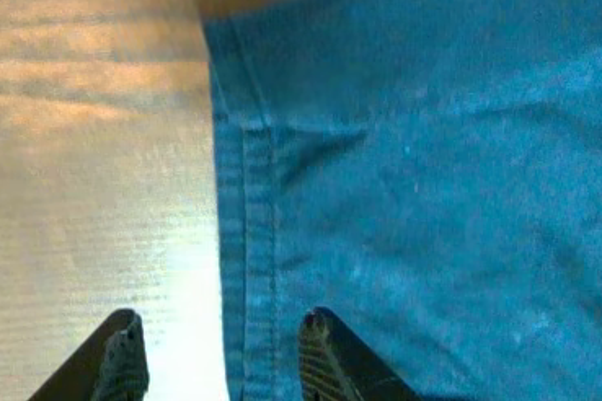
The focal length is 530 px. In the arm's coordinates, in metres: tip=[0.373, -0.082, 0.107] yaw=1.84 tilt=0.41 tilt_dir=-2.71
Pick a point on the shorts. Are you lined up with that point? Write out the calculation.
Shorts: at (480, 147)
Spot straight below the gripper: (239, 219)
Gap right in the picture ≈ 0.089 m
Gap up in the picture ≈ 0.030 m
Picture right, in the arm's axes = (cos(yaw), sin(yaw)) = (cos(1.84), sin(1.84)) = (-0.266, 0.964)
Picture up, in the arm's axes = (-sin(yaw), cos(yaw)) = (-0.964, -0.266)
Move = gap right * picture right + gap up * picture up = 0.089 * (-0.266, 0.964) + 0.030 * (-0.964, -0.266) = (-0.053, 0.078) m
Goal = tip + move = (0.373, -0.082) + (-0.053, 0.078) = (0.320, -0.004) m
Length of the move = sqrt((-0.053)^2 + 0.078^2) = 0.094 m
Lined up (within 0.02 m)? 0.094 >= 0.02, so no
